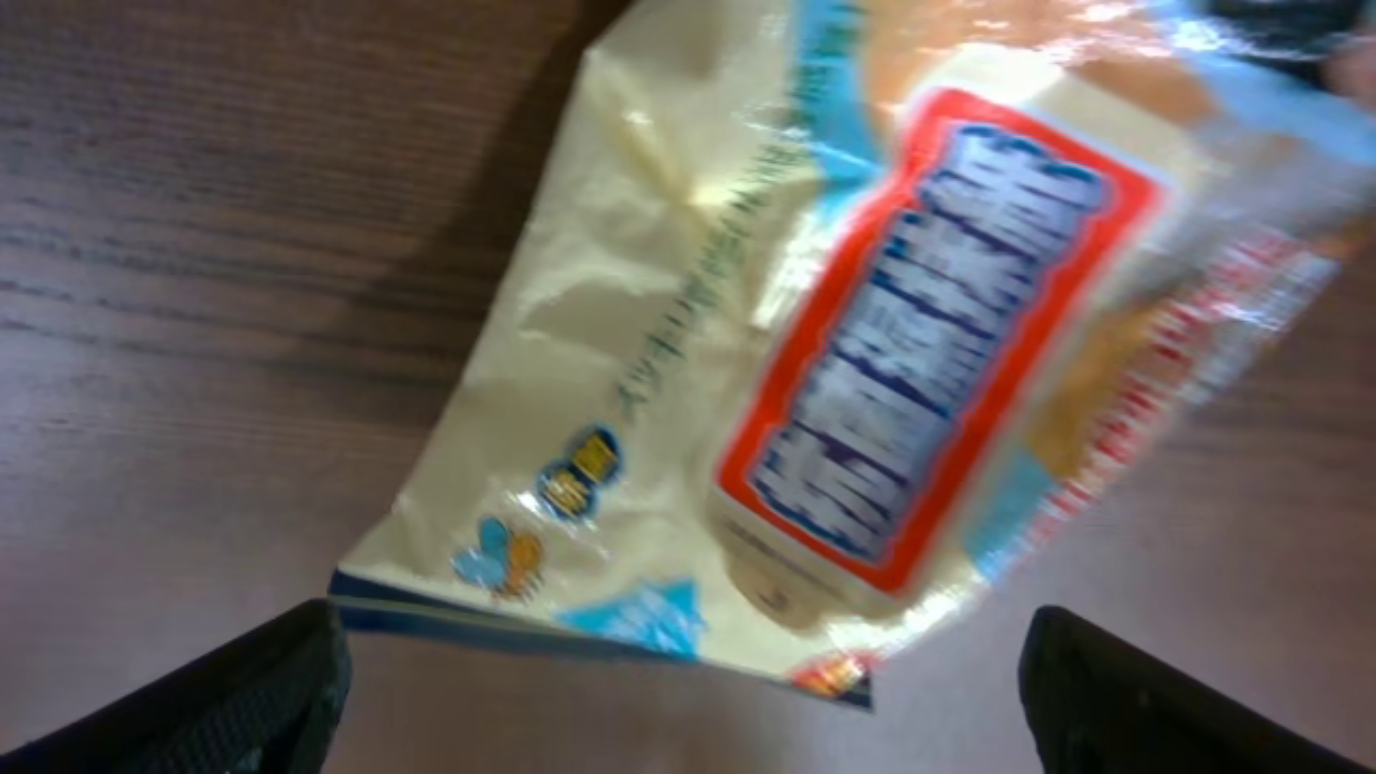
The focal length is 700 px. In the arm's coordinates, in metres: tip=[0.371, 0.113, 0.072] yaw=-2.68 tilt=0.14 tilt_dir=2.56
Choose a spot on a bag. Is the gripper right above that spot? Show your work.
Bag: at (934, 228)
Going straight down, the gripper lands at: (666, 464)
Gap right in the picture ~ 0.047 m
Gap up in the picture ~ 0.039 m
Picture right, in the arm's axes = (cos(yaw), sin(yaw)) = (cos(-2.68), sin(-2.68)) = (-0.895, -0.445)
Picture up, in the arm's axes = (-sin(yaw), cos(yaw)) = (0.445, -0.895)
Move = gap right * picture right + gap up * picture up = 0.047 * (-0.895, -0.445) + 0.039 * (0.445, -0.895) = (-0.025, -0.056) m
Goal = tip + move = (0.371, 0.113) + (-0.025, -0.056) = (0.346, 0.057) m
Length of the move = sqrt((-0.025)**2 + (-0.056)**2) = 0.061 m
Lined up (within 0.02 m)? 0.061 >= 0.02, so no
